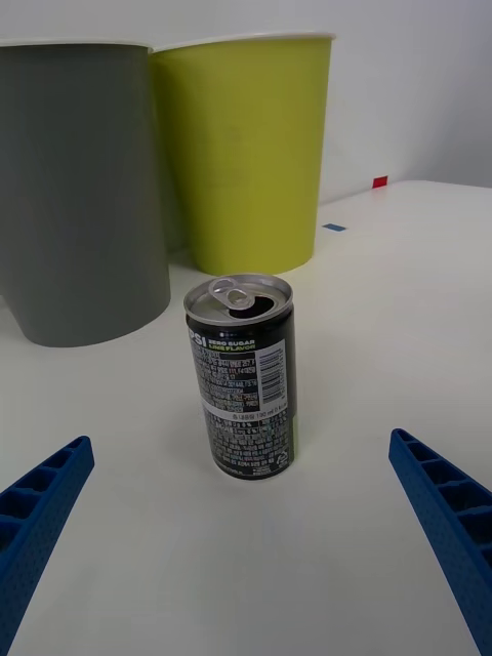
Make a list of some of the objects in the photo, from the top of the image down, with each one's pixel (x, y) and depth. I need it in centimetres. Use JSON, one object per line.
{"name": "yellow-green bucket", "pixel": [241, 121], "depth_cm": 37.6}
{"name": "red tape piece", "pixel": [377, 181], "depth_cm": 78.9}
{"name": "blue tape piece", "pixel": [335, 228], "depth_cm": 60.0}
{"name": "gray bucket", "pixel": [83, 250], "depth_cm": 33.2}
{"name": "black soda can", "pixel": [241, 326], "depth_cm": 17.2}

